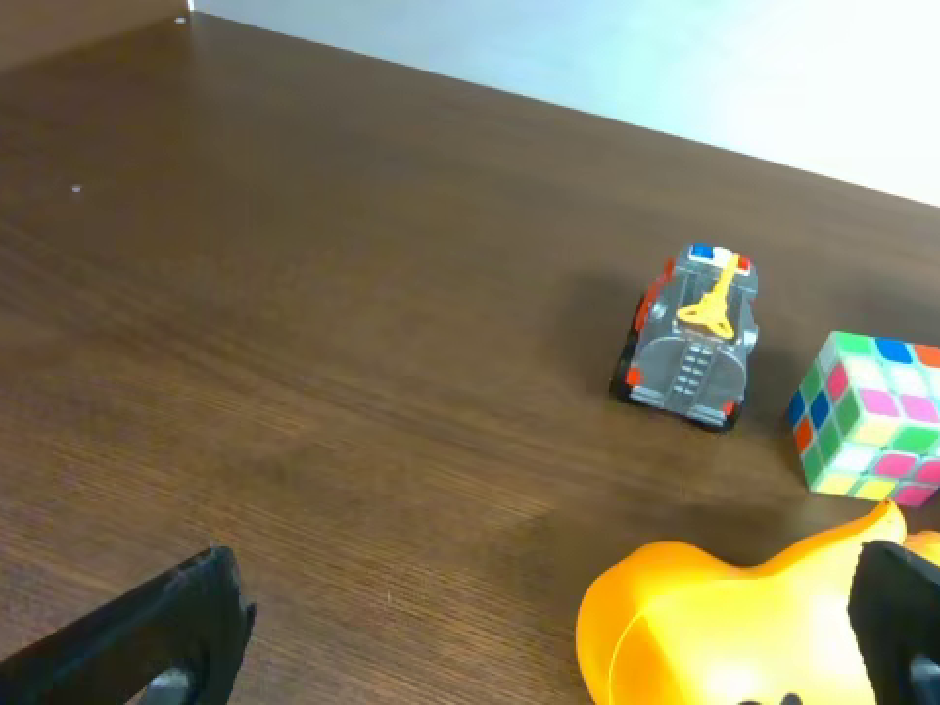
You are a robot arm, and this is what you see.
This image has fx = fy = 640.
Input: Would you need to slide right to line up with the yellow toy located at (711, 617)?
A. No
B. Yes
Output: B
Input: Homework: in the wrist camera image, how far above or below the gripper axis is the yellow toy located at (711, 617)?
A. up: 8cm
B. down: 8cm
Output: B
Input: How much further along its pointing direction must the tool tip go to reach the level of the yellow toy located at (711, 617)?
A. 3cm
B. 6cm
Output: B
